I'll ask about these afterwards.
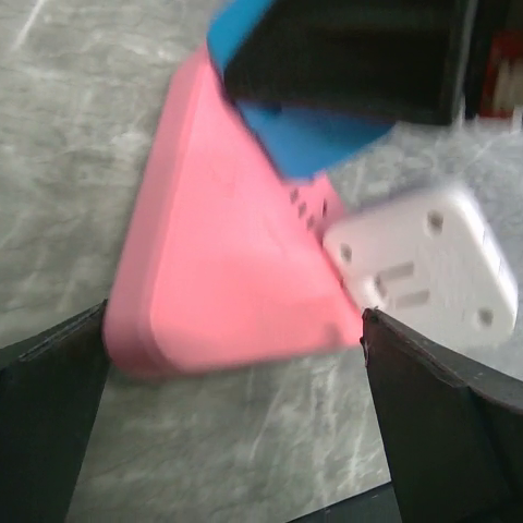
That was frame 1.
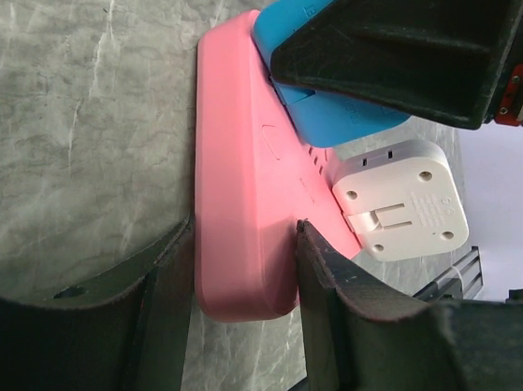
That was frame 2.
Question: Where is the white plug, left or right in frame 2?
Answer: right

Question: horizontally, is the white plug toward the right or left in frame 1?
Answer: right

